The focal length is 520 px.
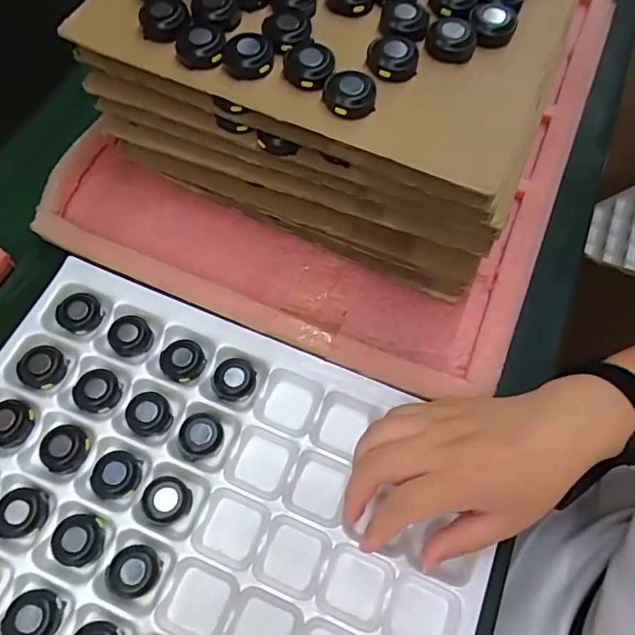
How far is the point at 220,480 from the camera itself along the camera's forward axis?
34.1 cm

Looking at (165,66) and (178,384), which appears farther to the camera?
(178,384)

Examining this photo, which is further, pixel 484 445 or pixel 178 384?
pixel 178 384

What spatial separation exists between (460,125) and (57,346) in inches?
13.60

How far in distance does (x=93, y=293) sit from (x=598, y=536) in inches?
16.29

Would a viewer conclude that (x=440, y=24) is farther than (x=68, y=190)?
No

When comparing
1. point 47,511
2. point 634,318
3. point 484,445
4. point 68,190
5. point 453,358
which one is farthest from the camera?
point 634,318

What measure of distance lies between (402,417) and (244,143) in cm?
20.5

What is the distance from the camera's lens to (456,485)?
0.29 meters

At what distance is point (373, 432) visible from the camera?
1.063ft

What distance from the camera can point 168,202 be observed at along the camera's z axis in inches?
17.09

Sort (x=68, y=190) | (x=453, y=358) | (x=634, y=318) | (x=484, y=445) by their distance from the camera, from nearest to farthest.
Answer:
(x=484, y=445) → (x=453, y=358) → (x=68, y=190) → (x=634, y=318)

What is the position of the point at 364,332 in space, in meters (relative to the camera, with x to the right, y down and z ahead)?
(0.035, 0.011, 0.391)

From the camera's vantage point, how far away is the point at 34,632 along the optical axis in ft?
0.98

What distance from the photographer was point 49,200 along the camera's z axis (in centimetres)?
41.5

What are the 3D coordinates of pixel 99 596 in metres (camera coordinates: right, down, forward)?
(-0.128, 0.164, 0.309)

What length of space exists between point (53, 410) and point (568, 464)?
0.33 metres

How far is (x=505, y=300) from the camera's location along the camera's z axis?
391 mm

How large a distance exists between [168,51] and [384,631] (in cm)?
37.3

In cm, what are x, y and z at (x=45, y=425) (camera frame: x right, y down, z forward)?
(-18.2, 7.2, 35.1)

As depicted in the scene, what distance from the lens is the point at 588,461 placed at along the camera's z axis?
308 millimetres

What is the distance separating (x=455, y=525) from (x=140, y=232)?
31.4 cm

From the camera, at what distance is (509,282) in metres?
0.40
